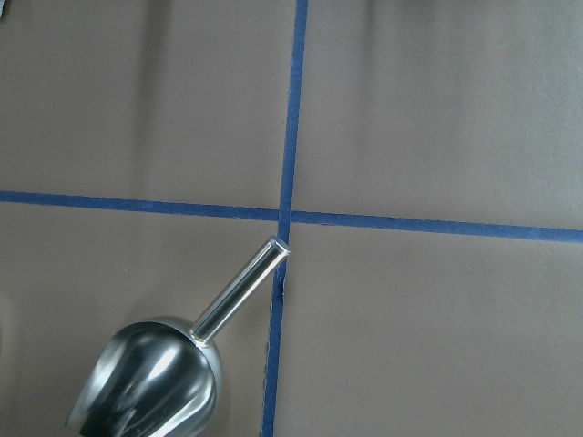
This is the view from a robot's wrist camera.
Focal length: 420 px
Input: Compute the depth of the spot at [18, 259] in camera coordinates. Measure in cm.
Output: ~37 cm.
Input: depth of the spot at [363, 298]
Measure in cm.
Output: ~35 cm.
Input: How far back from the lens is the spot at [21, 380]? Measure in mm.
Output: ~366 mm.
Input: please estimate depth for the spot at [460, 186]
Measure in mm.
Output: ~344 mm.
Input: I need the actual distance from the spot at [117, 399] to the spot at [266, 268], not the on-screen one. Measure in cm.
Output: ~16 cm.
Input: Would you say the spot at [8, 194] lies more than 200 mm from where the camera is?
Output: Yes.
